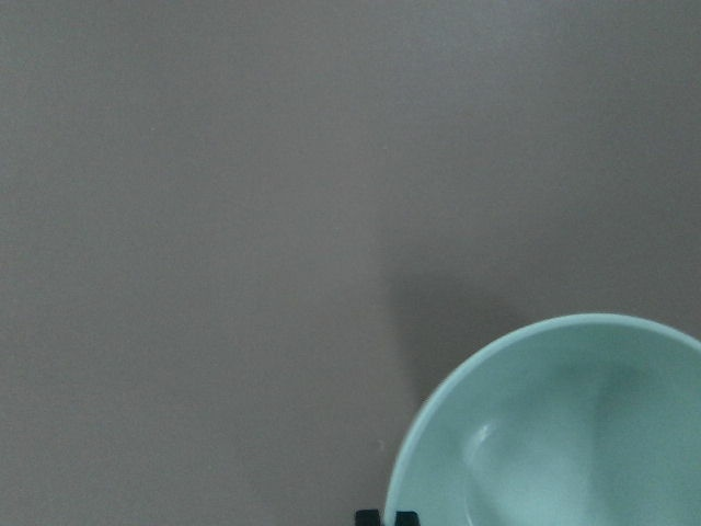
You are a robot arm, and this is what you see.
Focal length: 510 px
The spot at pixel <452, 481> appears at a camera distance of 19.5 cm.
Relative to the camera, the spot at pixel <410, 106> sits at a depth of 22.2 cm.
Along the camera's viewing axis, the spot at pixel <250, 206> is 20.9 cm out.
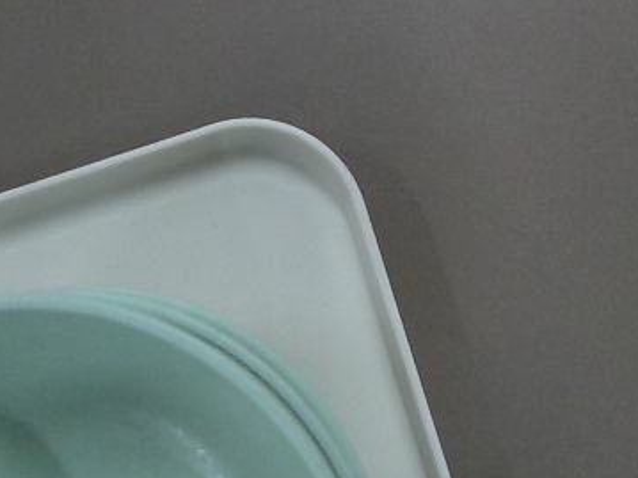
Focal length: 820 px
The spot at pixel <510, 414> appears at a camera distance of 23.7 cm.
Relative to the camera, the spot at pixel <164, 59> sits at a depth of 24.8 cm.
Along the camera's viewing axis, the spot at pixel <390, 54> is 24.2 cm out.
